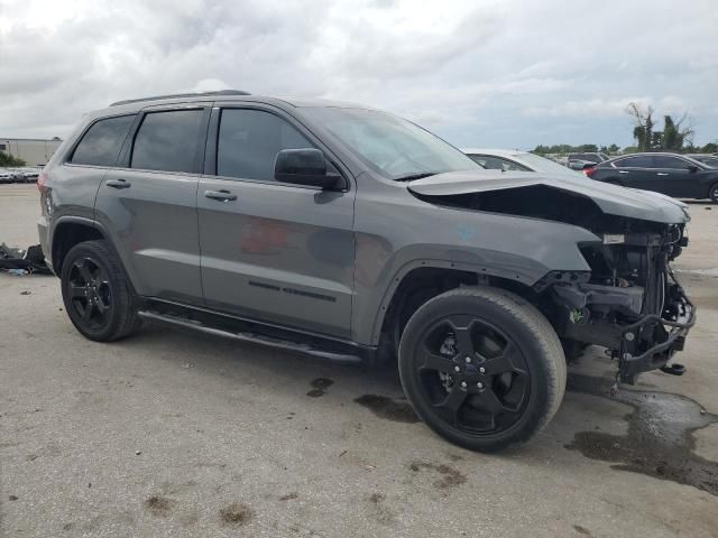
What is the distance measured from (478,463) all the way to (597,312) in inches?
37.7

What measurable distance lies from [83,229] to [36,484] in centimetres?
255

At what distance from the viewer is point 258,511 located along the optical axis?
2.68m

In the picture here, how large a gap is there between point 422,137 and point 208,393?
7.47ft

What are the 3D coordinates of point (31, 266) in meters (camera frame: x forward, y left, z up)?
(7.88, 4.10, 0.04)

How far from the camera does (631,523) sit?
104 inches

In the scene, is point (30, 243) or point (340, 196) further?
point (30, 243)

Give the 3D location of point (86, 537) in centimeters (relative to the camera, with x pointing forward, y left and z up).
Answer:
(250, 108, -107)

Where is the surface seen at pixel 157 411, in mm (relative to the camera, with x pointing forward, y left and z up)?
(3709, 1187, -843)

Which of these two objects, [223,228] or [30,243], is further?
[30,243]

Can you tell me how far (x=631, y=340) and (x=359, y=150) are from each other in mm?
1783

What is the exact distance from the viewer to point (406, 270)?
332cm

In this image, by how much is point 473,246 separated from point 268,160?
1481 mm

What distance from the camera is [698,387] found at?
420 cm

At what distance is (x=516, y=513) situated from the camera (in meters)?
2.70

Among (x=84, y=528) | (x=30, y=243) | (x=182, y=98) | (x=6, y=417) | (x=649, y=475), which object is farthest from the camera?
(x=30, y=243)

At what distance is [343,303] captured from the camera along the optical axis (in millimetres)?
3555

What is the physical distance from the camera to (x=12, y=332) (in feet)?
17.5

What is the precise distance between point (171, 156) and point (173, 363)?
149cm

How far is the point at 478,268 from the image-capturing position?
3135mm

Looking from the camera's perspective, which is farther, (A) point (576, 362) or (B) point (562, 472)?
(A) point (576, 362)

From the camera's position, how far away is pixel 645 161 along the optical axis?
17.3 metres

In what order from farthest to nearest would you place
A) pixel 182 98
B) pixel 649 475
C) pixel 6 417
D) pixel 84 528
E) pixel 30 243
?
pixel 30 243, pixel 182 98, pixel 6 417, pixel 649 475, pixel 84 528
